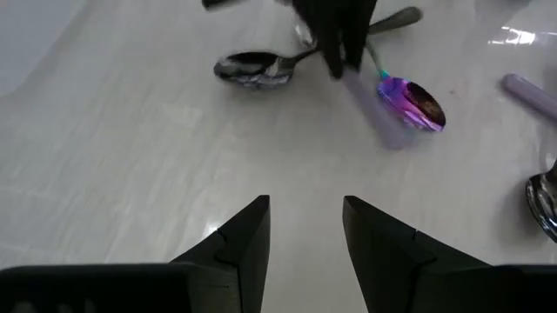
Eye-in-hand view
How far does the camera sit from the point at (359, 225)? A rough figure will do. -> It's 9 centimeters away.
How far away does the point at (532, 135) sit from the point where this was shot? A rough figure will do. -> It's about 24 centimeters away.
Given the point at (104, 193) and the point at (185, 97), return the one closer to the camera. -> Should be the point at (104, 193).
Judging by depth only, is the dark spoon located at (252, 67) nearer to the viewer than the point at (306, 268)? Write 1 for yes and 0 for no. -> 0
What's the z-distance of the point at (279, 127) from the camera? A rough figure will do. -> Maybe 24 centimeters.
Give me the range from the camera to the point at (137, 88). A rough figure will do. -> Estimated at 25 centimeters.
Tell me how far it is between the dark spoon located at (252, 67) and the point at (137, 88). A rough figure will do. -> Estimated: 11 centimeters.
